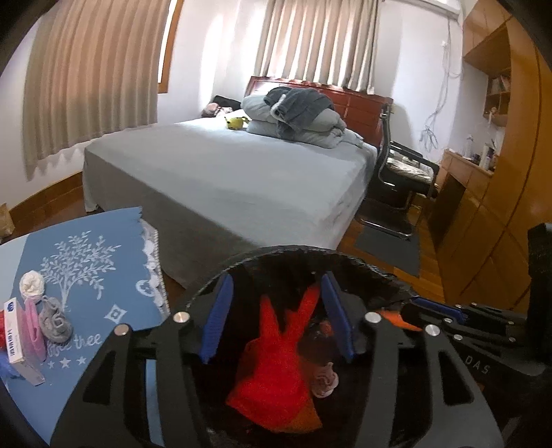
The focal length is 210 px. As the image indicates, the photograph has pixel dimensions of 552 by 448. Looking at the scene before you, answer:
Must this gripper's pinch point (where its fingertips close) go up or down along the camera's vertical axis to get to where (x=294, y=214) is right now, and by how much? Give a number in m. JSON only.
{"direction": "up", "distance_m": 0.064}

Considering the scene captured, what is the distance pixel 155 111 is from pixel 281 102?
151.8 cm

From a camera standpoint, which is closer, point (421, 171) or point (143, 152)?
point (143, 152)

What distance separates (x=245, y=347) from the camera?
272 mm

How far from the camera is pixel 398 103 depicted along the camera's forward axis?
5.612 feet

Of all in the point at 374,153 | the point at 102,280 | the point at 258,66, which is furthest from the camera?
the point at 258,66

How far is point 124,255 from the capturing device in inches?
10.44

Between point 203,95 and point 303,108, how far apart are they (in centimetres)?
195.5

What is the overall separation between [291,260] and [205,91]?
298.8 centimetres

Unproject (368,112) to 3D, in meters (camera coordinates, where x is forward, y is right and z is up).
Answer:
(1.836, 0.940, 1.194)

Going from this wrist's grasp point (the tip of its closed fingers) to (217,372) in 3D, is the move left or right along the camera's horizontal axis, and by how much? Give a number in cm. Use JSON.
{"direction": "left", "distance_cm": 7.8}

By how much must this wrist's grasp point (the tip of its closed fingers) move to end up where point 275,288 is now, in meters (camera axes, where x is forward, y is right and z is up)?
(0.177, -0.005, -0.058)

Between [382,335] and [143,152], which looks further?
[143,152]

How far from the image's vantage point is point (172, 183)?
24.27 inches

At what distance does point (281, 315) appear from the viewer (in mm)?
314

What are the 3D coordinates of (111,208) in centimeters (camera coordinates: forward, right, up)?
(94.2, -96.3, 10.3)

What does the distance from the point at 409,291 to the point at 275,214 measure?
352mm

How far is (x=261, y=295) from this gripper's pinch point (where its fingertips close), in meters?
0.177

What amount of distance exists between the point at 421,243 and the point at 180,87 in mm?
3064

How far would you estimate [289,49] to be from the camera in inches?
73.35

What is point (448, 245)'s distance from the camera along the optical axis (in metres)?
1.229

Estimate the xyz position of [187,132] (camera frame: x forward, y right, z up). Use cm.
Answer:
(127.3, -63.1, 65.4)

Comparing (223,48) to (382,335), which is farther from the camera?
(223,48)

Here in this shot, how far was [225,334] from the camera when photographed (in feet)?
0.820

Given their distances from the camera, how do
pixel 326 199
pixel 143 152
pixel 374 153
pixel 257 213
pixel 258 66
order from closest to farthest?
pixel 257 213, pixel 326 199, pixel 143 152, pixel 374 153, pixel 258 66

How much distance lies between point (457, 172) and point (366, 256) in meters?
1.221

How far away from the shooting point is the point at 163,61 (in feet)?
5.112
